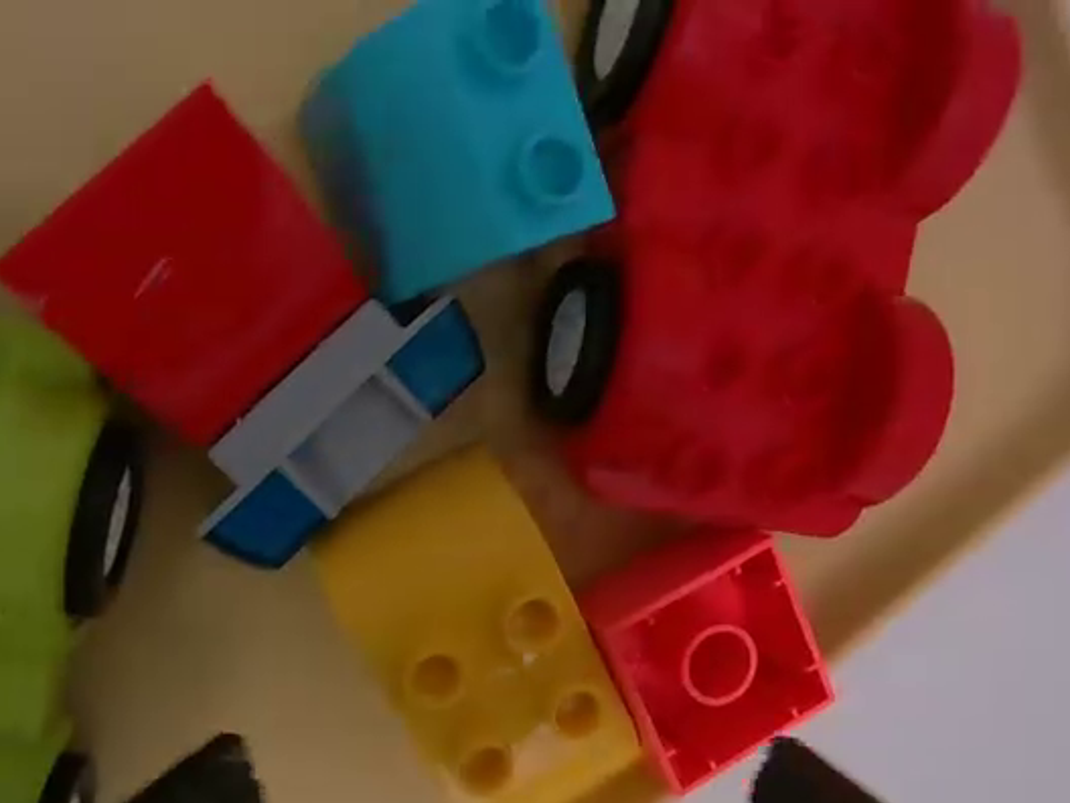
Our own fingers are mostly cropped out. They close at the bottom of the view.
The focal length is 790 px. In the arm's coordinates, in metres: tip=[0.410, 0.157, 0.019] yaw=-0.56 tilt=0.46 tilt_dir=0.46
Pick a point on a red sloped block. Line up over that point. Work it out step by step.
Red sloped block: pixel (700, 629)
Spot straight below the gripper: (464, 715)
Error right in the image: about 0.038 m
Error up in the image: about 0.011 m
Image right, in the arm's axes = (cos(yaw), sin(yaw)) = (cos(-0.56), sin(-0.56)) = (0.847, -0.531)
Image up, in the arm's axes = (-sin(yaw), cos(yaw)) = (0.531, 0.847)
Move = error right * image right + error up * image up = 0.038 * (0.847, -0.531) + 0.011 * (0.531, 0.847) = (0.038, -0.011) m
Target = tip + move = (0.410, 0.157) + (0.038, -0.011) = (0.448, 0.146) m
Distance to move = sqrt(0.038^2 + (-0.011)^2) = 0.040 m
Lined up to begin with (within 0.02 m)? 0.040 >= 0.02, so no
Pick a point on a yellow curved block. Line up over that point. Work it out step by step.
Yellow curved block: pixel (444, 582)
Spot straight below the gripper: (464, 715)
Error right in the image: about -0.002 m
Error up in the image: about 0.020 m
Image right, in the arm's axes = (cos(yaw), sin(yaw)) = (cos(-0.56), sin(-0.56)) = (0.847, -0.531)
Image up, in the arm's axes = (-sin(yaw), cos(yaw)) = (0.531, 0.847)
Move = error right * image right + error up * image up = -0.002 * (0.847, -0.531) + 0.020 * (0.531, 0.847) = (0.009, 0.018) m
Target = tip + move = (0.410, 0.157) + (0.009, 0.018) = (0.419, 0.175) m
Distance to move = sqrt(0.009^2 + 0.018^2) = 0.02012 m
Lined up to begin with (within 0.02 m)? 0.02012 >= 0.02, so no
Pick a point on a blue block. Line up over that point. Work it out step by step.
Blue block: pixel (444, 132)
Spot straight below the gripper: (464, 715)
Error right in the image: about -0.004 m
Error up in the image: about 0.079 m
Image right, in the arm's axes = (cos(yaw), sin(yaw)) = (cos(-0.56), sin(-0.56)) = (0.847, -0.531)
Image up, in the arm's axes = (-sin(yaw), cos(yaw)) = (0.531, 0.847)
Move = error right * image right + error up * image up = -0.004 * (0.847, -0.531) + 0.079 * (0.531, 0.847) = (0.039, 0.069) m
Target = tip + move = (0.410, 0.157) + (0.039, 0.069) = (0.449, 0.226) m
Distance to move = sqrt(0.039^2 + 0.069^2) = 0.079 m
Lined up to begin with (within 0.02 m)? 0.079 >= 0.02, so no
